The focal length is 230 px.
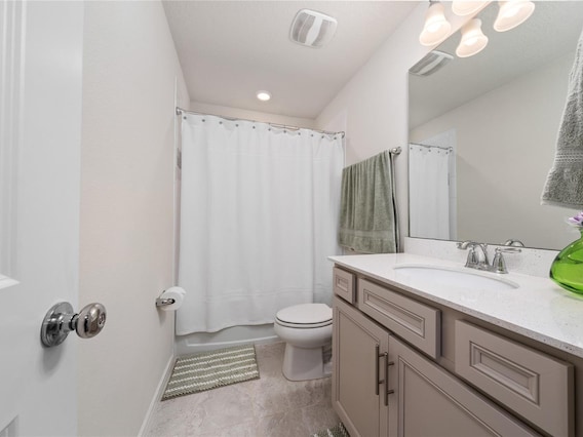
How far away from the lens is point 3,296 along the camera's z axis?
0.27 meters

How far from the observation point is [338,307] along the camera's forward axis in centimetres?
111

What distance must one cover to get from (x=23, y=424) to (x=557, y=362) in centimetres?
79

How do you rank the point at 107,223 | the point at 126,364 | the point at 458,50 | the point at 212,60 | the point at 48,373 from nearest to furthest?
the point at 48,373, the point at 107,223, the point at 126,364, the point at 458,50, the point at 212,60

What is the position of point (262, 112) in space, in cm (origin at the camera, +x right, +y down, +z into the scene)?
(-33, -120, 259)

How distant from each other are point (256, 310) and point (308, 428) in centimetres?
89

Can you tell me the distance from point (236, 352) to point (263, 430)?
713 millimetres

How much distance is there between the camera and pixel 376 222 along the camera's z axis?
1495mm

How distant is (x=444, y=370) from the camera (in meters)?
0.58

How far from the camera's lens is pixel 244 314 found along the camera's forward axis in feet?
6.16

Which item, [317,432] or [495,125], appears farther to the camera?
[317,432]

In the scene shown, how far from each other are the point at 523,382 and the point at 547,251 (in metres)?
0.61

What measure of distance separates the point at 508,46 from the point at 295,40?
1199 millimetres

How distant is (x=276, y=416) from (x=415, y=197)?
56.5 inches

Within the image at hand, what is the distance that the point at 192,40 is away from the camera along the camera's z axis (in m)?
1.60

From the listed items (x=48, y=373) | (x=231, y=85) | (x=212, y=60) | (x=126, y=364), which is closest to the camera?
(x=48, y=373)

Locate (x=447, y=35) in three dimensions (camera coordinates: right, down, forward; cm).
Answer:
(78, -92, 112)

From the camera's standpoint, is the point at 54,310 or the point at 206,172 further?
the point at 206,172

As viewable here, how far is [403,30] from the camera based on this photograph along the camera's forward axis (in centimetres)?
139

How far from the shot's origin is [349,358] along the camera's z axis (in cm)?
100

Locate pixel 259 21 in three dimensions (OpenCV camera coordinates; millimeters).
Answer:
(-200, -1236, 1431)

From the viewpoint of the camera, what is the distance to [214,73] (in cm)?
194

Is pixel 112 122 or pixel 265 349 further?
pixel 265 349
